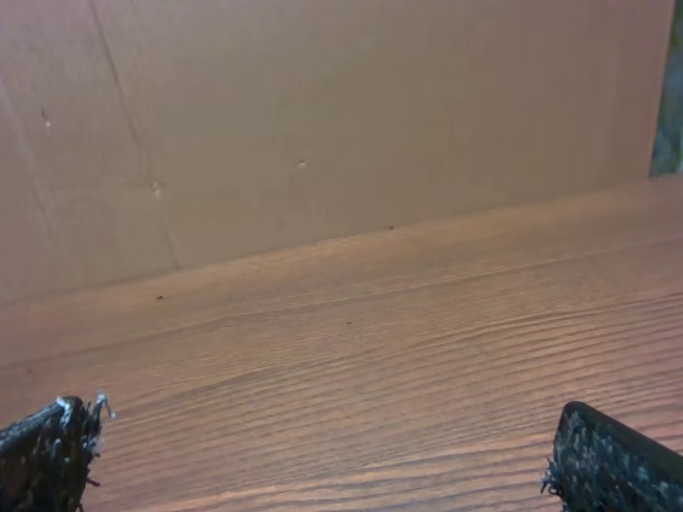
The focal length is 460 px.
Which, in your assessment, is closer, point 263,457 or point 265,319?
point 263,457

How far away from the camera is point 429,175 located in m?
0.618

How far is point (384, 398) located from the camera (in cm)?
35.4

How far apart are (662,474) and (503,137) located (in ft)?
1.946

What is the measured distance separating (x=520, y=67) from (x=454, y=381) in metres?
0.415

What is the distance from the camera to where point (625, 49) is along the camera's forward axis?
571mm

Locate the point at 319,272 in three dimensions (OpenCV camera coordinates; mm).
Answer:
(-27, 20, 561)

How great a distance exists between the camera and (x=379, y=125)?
1.922 feet

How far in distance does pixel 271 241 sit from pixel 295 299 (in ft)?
0.495

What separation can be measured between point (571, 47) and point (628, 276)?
0.302m

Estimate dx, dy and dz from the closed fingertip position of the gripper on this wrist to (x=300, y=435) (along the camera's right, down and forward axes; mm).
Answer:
(-28, 96, 240)

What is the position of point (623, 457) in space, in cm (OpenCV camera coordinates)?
(4.5, 3.2, 7.4)

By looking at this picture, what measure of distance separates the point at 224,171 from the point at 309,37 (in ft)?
0.635

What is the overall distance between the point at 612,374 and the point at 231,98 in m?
0.484

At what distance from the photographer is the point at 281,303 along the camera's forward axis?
1.671 ft

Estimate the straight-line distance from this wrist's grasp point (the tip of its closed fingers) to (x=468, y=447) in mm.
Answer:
242

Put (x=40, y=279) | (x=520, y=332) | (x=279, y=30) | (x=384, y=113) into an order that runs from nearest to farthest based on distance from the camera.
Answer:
(x=520, y=332)
(x=279, y=30)
(x=384, y=113)
(x=40, y=279)

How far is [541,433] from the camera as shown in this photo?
0.992 ft

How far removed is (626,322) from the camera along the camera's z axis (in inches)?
15.13

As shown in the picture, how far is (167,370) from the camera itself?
17.06 inches

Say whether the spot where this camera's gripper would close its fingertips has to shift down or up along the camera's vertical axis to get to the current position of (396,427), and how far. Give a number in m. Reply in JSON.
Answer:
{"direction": "down", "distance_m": 0.087}

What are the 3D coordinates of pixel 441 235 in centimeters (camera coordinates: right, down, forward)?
(12.7, -2.6, 59.3)

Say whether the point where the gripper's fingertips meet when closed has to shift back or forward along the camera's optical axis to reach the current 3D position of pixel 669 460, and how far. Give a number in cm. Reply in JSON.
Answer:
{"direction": "back", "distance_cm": 2.6}

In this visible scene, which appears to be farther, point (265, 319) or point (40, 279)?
point (40, 279)

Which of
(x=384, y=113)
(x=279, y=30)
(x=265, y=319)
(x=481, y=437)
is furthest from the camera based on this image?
(x=384, y=113)

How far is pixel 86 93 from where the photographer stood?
53.9 centimetres
